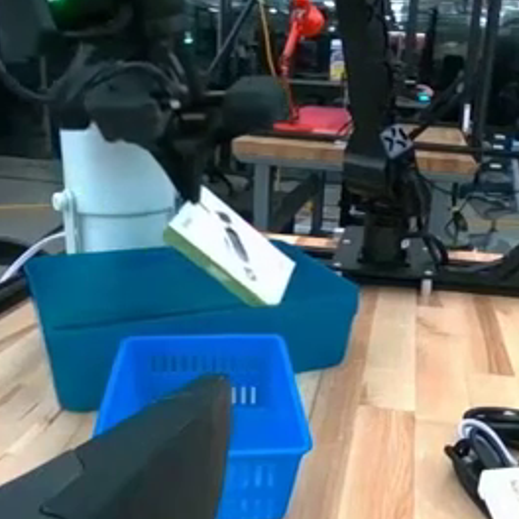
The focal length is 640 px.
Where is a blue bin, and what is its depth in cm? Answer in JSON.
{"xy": [115, 295], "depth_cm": 61.8}
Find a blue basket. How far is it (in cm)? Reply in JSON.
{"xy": [160, 362], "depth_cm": 45.4}
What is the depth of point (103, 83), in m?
0.451
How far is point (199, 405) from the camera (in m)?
0.091
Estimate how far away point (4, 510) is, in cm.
6.1
